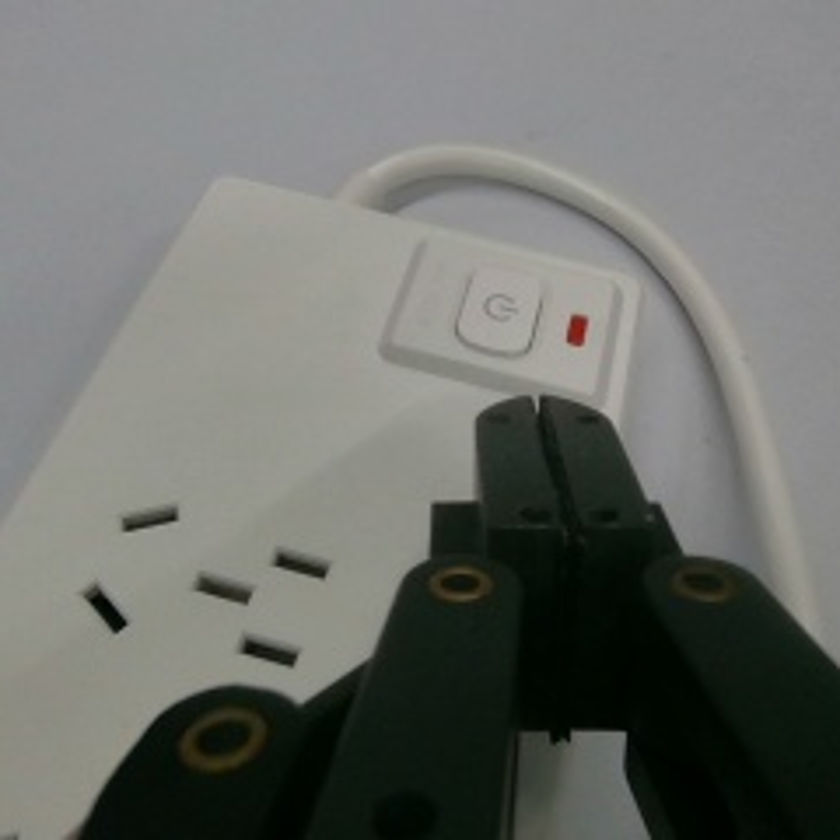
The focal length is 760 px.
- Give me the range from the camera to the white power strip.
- 0.109 m.
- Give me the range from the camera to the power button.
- 0.133 m.
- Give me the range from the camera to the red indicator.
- 0.133 m.
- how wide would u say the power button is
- 0.013 m.
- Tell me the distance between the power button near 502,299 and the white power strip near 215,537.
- 0.062 m.
